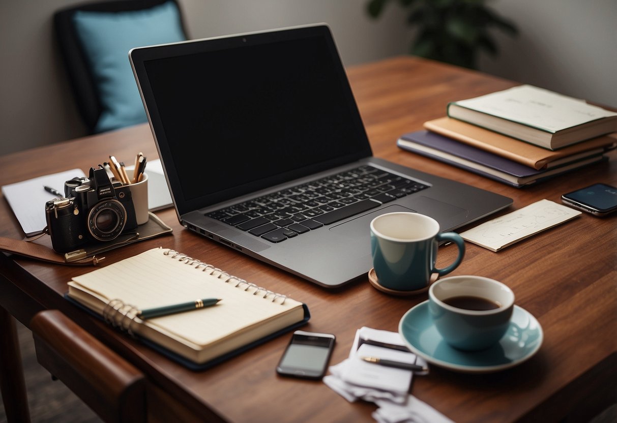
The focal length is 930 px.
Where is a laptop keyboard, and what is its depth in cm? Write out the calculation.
Position in the image: (317, 202)
Edges: (208, 215), (426, 185)
Span in pixels = sqrt((426 - 208)^2 + (215 - 185)^2) = 220 px
Real span ≈ 25.2 cm
Depth = focal length * real span / span in pixels = 930 * 25.2 / 220 = 106.5 cm
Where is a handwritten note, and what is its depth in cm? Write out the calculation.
Position in the image: (519, 224)
Edges: (463, 238), (580, 212)
Span in pixels = sqrt((580 - 463)^2 + (238 - 212)^2) = 120 px
Real span ≈ 13.3 cm
Depth = focal length * real span / span in pixels = 930 * 13.3 / 120 = 103.1 cm
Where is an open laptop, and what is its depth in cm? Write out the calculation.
Position in the image: (283, 153)
Edges: (129, 55), (443, 231)
Span in pixels = sqrt((443 - 129)^2 + (231 - 55)^2) = 360 px
Real span ≈ 41.9 cm
Depth = focal length * real span / span in pixels = 930 * 41.9 / 360 = 108.2 cm
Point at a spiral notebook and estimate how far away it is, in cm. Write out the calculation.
Position in the image: (177, 286)
Edges: (68, 283), (307, 320)
Span in pixels = sqrt((307 - 68)^2 + (320 - 283)^2) = 242 px
Real span ≈ 22.5 cm
Depth = focal length * real span / span in pixels = 930 * 22.5 / 242 = 86.5 cm
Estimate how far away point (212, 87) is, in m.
1.077
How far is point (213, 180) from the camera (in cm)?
106.0
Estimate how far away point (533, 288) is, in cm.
91.1
